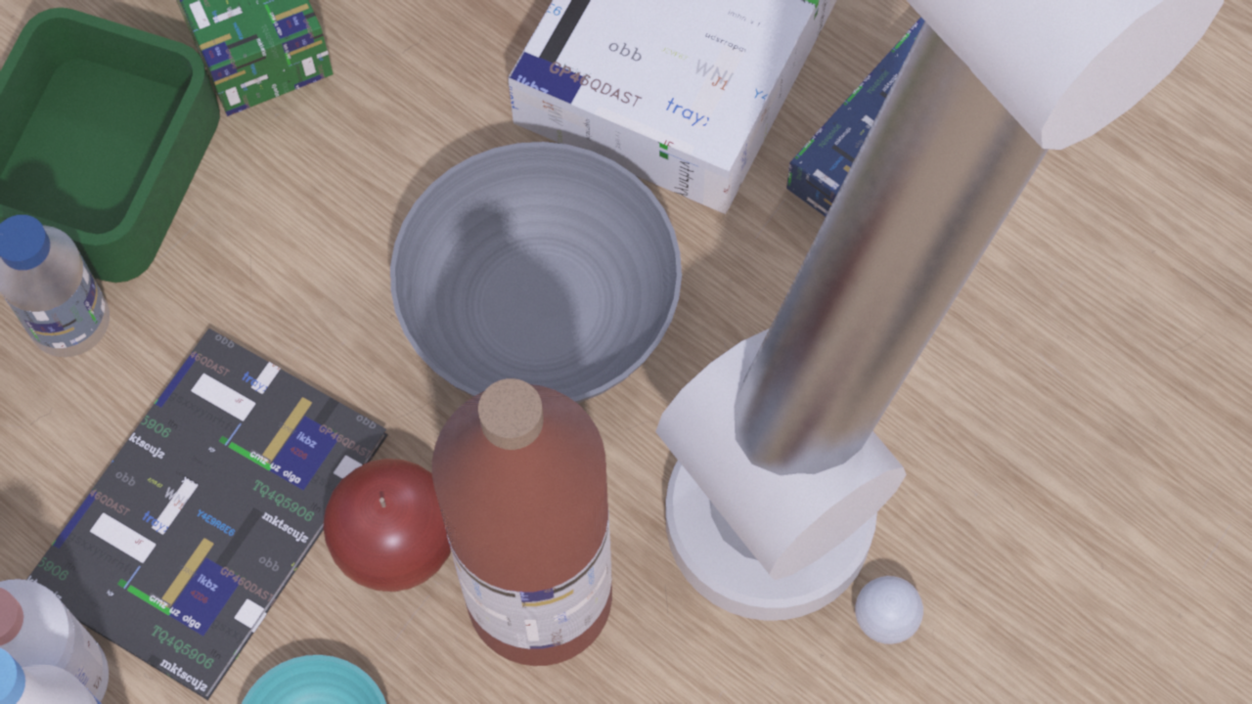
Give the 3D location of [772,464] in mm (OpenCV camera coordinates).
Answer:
(78, 60, 1172)

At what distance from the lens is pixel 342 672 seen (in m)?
1.28

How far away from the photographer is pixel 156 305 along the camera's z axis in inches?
55.03

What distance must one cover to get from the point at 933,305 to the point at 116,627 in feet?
1.81

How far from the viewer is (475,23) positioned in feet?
4.84

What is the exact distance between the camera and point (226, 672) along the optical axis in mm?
1305

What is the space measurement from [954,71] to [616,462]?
502 millimetres

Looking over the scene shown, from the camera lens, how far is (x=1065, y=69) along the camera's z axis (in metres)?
0.84

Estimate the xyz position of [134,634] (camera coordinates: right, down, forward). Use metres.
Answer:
(-0.291, 0.167, 1.304)

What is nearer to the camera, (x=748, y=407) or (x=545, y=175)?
(x=748, y=407)

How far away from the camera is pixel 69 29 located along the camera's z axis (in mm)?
1428

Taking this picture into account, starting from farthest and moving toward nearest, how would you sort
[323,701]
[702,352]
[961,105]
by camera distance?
[702,352]
[323,701]
[961,105]

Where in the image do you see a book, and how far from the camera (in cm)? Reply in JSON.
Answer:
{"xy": [206, 512], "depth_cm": 133.3}

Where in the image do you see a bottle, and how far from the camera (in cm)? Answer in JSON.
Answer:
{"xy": [527, 520], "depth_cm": 108.0}

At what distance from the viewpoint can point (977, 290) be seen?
55.00 inches

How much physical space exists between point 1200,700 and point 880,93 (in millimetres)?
426

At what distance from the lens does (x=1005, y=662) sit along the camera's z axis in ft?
4.28

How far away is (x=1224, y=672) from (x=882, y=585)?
0.693ft

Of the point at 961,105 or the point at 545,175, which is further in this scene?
the point at 545,175
